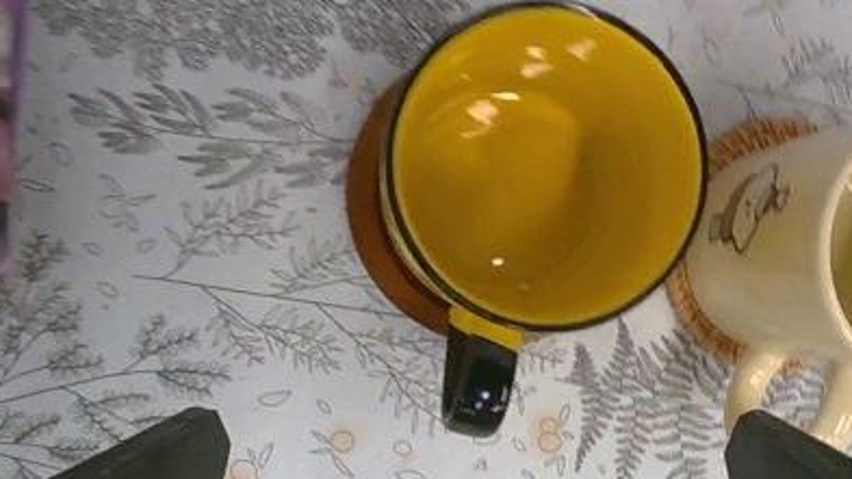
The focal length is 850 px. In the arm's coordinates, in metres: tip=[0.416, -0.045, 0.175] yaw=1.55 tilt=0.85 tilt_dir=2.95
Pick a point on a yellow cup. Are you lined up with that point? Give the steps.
Yellow cup: pixel (545, 144)
Where the gripper would land if lowered vertically: (398, 357)
Offset right in the picture: about 0.053 m
Offset up in the picture: about 0.078 m
Picture right, in the arm's axes = (cos(yaw), sin(yaw)) = (cos(1.55), sin(1.55)) = (0.021, 1.000)
Picture up, in the arm's axes = (-sin(yaw), cos(yaw)) = (-1.000, 0.021)
Move = offset right * picture right + offset up * picture up = 0.053 * (0.021, 1.000) + 0.078 * (-1.000, 0.021) = (-0.077, 0.055) m
Goal = tip + move = (0.416, -0.045) + (-0.077, 0.055) = (0.339, 0.010) m
Length of the move = sqrt((-0.077)^2 + 0.055^2) = 0.095 m
Lined up (within 0.02 m)? 0.095 >= 0.02, so no
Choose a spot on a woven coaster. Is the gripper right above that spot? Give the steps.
Woven coaster: pixel (742, 139)
Where the gripper would land if lowered vertically: (398, 357)
Offset right in the picture: about 0.131 m
Offset up in the picture: about 0.083 m
Picture right, in the arm's axes = (cos(yaw), sin(yaw)) = (cos(1.55), sin(1.55)) = (0.021, 1.000)
Picture up, in the arm's axes = (-sin(yaw), cos(yaw)) = (-1.000, 0.021)
Move = offset right * picture right + offset up * picture up = 0.131 * (0.021, 1.000) + 0.083 * (-1.000, 0.021) = (-0.080, 0.133) m
Goal = tip + move = (0.416, -0.045) + (-0.080, 0.133) = (0.336, 0.088) m
Length of the move = sqrt((-0.080)^2 + 0.133^2) = 0.155 m
Lined up (within 0.02 m)? 0.155 >= 0.02, so no
